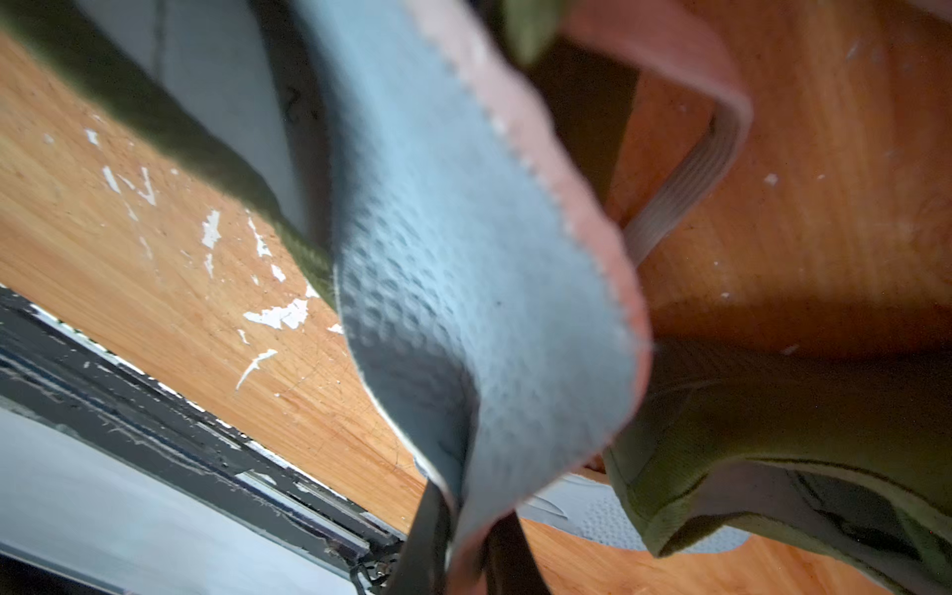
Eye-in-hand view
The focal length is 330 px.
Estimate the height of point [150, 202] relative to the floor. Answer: 0.0 inches.
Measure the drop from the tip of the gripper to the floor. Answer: 3.1 inches.
